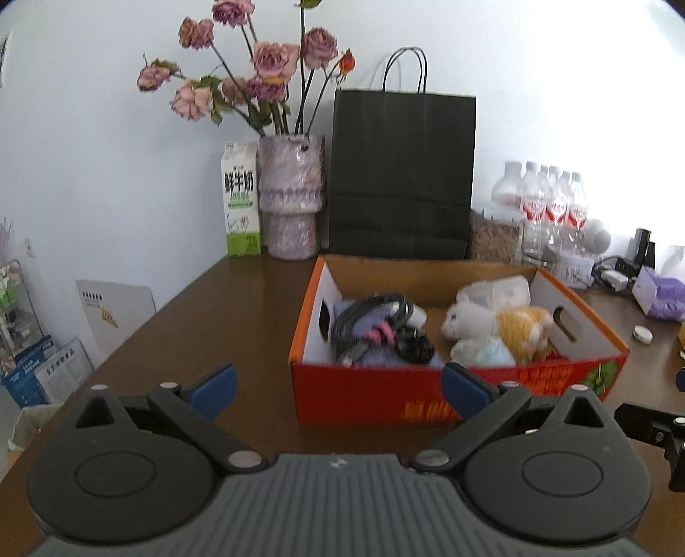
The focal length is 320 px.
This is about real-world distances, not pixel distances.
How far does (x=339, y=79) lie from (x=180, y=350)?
42.5 cm

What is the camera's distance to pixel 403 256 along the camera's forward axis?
584 millimetres

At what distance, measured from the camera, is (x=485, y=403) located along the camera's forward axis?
0.310 feet

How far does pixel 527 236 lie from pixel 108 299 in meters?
1.240

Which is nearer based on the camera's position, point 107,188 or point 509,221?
point 509,221

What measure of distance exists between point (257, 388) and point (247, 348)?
73mm

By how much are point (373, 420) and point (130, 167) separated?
88.0 cm

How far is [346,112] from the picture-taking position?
1.655ft

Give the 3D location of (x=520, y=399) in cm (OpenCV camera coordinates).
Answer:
(5.3, 3.3, 7.8)

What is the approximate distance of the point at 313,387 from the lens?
234 millimetres

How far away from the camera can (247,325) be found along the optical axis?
40.6cm

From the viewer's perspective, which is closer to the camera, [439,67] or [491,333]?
[491,333]

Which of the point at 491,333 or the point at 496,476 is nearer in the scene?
the point at 496,476

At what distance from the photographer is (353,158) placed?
534 millimetres

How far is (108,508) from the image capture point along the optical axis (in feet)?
0.113

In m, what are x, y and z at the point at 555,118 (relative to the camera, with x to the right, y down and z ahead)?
(0.476, -0.369, 0.511)

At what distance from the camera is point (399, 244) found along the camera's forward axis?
22.74 inches

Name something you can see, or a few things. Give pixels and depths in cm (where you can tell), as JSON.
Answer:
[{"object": "flower vase", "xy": [291, 202], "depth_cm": 56.5}, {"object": "coiled black cable", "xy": [373, 326]}, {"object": "milk carton", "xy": [242, 206], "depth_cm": 60.8}, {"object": "black paper bag", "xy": [403, 172], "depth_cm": 52.8}]
